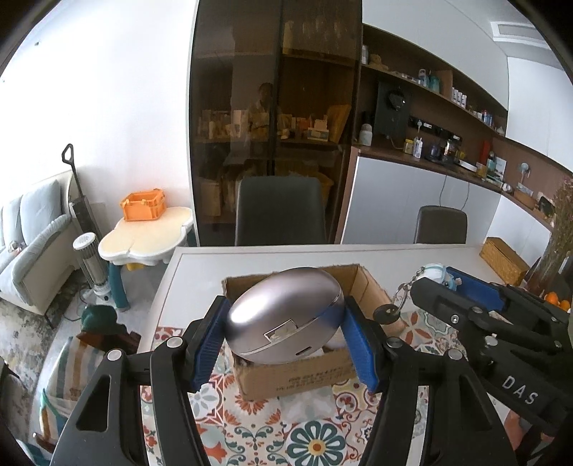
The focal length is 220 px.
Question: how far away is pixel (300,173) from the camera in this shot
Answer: 125.4cm

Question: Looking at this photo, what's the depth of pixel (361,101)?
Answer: 117.9cm

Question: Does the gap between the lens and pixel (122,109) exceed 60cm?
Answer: yep

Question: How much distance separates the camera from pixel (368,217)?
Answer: 117.2cm

